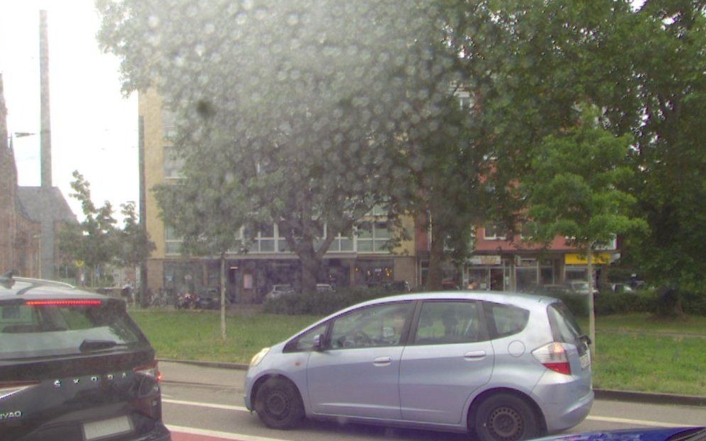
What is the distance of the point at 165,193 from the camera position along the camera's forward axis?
41358 millimetres

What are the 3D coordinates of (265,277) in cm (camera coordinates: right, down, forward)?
(-653, 401, 5065)

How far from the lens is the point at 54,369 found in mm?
3444

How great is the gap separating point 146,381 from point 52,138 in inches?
817

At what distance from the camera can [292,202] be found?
32540 millimetres

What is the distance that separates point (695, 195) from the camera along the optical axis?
26622 millimetres

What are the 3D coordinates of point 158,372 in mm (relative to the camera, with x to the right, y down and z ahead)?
(-1234, 920, 4238)

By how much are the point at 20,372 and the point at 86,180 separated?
26.3 meters

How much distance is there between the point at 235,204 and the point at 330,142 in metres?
13.3

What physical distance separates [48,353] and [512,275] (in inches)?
2004

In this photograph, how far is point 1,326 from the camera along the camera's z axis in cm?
353

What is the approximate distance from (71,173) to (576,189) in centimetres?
2125

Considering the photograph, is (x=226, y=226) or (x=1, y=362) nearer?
(x=1, y=362)

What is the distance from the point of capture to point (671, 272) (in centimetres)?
2618

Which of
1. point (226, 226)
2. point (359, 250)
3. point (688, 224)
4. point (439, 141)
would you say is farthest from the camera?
point (359, 250)

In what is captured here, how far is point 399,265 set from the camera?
51.7 metres

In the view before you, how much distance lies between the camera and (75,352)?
12.0 feet

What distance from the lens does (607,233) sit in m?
13.0

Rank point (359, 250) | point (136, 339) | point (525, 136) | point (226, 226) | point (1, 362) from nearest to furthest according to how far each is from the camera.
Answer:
point (1, 362) < point (136, 339) < point (226, 226) < point (525, 136) < point (359, 250)

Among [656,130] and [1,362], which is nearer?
[1,362]

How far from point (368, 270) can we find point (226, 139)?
1518 inches

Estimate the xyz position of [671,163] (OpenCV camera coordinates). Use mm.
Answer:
(11805, -1948, 27577)

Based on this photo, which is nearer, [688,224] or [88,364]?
[88,364]
